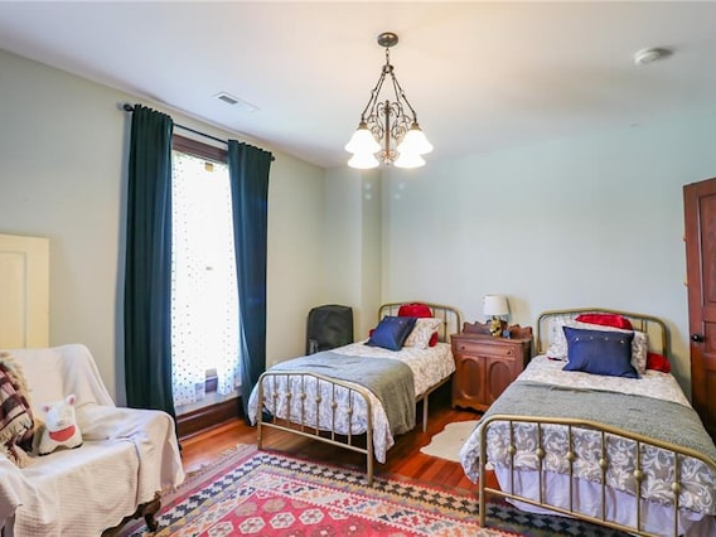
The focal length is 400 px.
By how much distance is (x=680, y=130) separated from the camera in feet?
10.8

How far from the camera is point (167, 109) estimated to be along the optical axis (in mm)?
3165

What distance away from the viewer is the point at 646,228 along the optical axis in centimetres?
345

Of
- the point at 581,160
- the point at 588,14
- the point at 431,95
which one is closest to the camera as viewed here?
the point at 588,14

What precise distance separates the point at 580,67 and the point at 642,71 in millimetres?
423

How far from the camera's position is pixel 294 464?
111 inches

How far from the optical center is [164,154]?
3047 mm

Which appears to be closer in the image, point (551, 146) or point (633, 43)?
point (633, 43)

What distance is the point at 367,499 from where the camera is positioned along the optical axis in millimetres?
2361

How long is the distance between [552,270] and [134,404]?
377 cm

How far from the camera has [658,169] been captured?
3.40 metres

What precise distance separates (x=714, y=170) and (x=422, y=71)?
263 centimetres

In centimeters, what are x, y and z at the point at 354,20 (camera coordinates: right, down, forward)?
(-1, -128, 206)

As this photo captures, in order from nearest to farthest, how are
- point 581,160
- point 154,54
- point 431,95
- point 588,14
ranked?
point 588,14 < point 154,54 < point 431,95 < point 581,160

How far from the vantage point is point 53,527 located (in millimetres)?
1550

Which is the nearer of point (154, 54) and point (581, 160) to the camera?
point (154, 54)

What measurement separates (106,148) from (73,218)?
55 cm

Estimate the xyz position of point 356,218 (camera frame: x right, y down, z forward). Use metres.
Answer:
(-0.02, -0.58, 4.63)

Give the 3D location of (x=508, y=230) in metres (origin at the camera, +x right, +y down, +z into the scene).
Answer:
(1.58, -0.40, 4.12)

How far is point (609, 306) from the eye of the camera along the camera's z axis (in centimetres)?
360

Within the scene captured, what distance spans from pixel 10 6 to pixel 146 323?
75.6 inches

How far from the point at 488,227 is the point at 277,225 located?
2237 mm

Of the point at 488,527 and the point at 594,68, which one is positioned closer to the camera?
the point at 488,527
